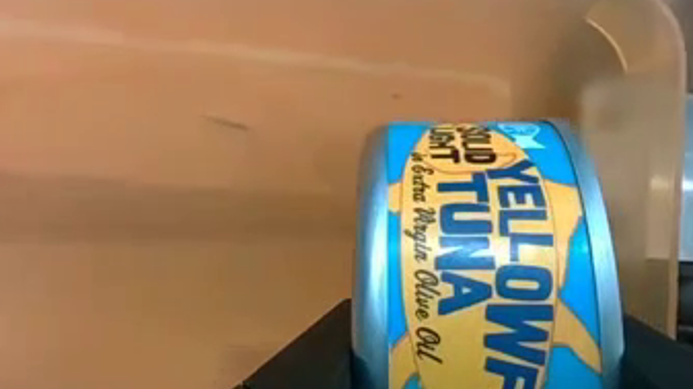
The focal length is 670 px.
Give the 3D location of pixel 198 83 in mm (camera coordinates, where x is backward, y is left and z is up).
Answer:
(-194, 41, 31)

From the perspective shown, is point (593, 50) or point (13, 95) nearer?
point (593, 50)

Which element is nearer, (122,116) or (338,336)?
(338,336)

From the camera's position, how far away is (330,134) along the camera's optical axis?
0.198m

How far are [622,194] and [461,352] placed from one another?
0.103 meters

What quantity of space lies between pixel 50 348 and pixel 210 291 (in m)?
0.043

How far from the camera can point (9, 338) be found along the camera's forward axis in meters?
0.184

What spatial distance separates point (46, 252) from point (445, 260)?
13.8 centimetres

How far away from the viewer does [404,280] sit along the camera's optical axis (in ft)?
0.273

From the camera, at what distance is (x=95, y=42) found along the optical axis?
19.2 cm

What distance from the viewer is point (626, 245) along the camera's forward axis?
0.524 feet

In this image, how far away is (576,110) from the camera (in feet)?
0.617

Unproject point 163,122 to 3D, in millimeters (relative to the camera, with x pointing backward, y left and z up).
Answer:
(-192, 50, 20)

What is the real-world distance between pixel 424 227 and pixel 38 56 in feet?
0.474

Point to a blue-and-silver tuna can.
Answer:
[482, 367]

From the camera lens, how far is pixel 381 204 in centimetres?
9.0

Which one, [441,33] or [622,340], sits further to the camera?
[441,33]

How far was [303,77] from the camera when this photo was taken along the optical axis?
0.650ft
